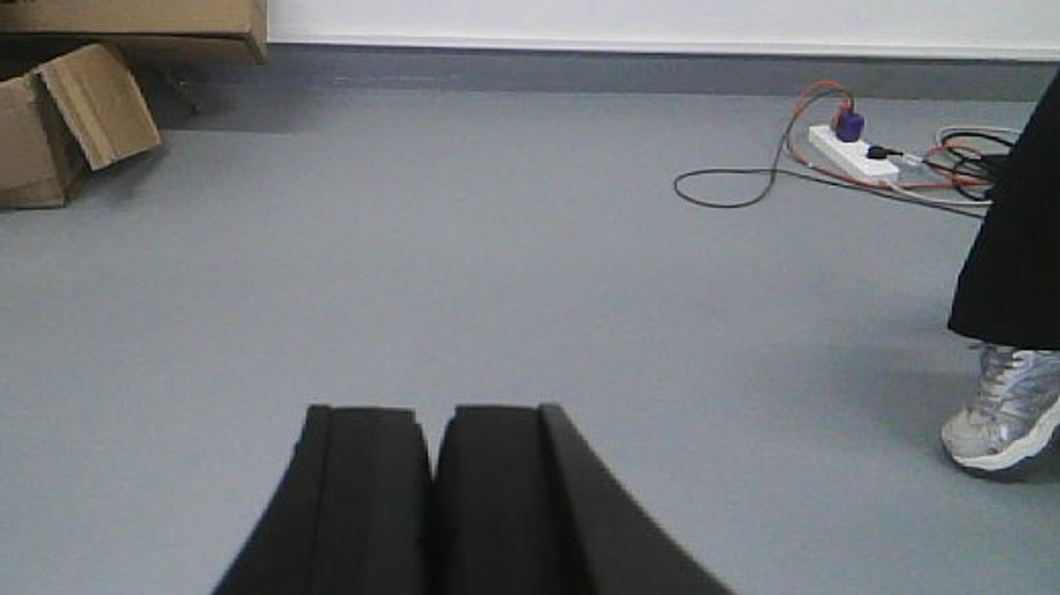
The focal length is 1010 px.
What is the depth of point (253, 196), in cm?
196.0
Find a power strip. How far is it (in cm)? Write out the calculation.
Position in the image: (849, 157)
Endpoints: (810, 136), (896, 178)
Size in the image = sqrt((896 - 810)^2 + (178 - 136)^2) = 96 px
Real size ≈ 19.8 cm
Depth = focal length * real size / size in the image = 1010 * 19.8 / 96 = 208.3 cm
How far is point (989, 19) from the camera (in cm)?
227.7
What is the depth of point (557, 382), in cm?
151.1
